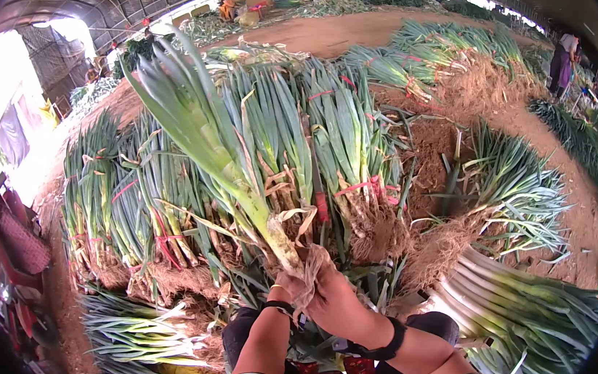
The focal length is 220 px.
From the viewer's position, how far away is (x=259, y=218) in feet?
0.79

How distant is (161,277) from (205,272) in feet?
0.61

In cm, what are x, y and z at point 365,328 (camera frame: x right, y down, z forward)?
(7.6, 16.6, 21.3)

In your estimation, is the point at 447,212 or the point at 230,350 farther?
the point at 447,212

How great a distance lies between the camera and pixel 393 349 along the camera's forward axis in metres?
0.21

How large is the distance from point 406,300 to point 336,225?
0.38 metres

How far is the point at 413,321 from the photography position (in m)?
0.36

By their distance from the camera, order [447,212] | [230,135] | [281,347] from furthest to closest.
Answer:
[447,212]
[281,347]
[230,135]

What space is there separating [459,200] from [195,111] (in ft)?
3.95

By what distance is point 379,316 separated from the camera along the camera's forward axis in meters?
0.23

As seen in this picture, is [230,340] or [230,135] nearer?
[230,135]

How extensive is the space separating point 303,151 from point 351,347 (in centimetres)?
70.5

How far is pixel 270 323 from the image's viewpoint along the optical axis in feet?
1.21

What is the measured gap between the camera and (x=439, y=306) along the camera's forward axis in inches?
18.00

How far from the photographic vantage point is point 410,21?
1652 mm

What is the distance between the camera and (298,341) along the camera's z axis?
2.147ft

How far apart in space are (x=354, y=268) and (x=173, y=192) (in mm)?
788

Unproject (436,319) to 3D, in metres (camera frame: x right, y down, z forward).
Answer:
(0.269, 0.271, 0.323)

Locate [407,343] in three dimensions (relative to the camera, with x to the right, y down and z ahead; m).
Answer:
(0.140, 0.209, 0.214)

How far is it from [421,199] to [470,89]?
46.80 inches

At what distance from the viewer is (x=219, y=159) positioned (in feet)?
0.83

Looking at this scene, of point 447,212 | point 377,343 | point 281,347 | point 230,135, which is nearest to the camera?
point 377,343
